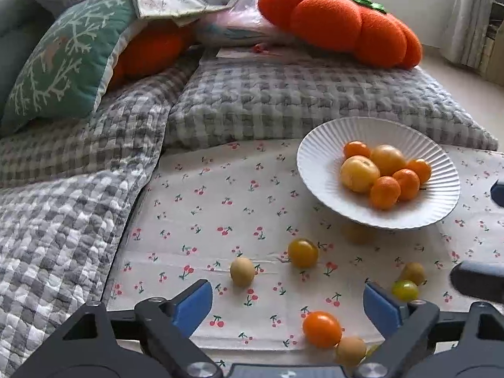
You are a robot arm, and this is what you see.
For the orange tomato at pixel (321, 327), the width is 3.3 centimeters.
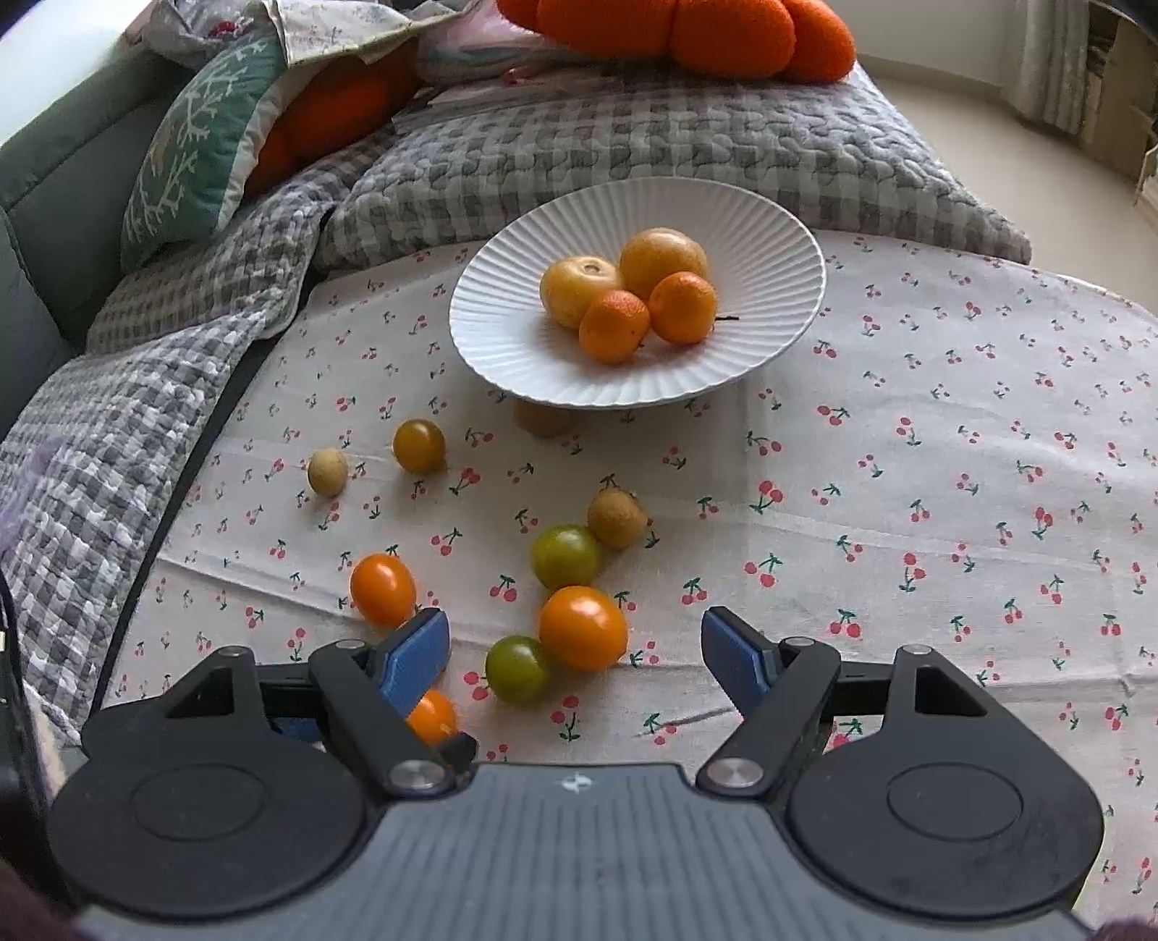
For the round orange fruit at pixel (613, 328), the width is 3.0 centimeters.
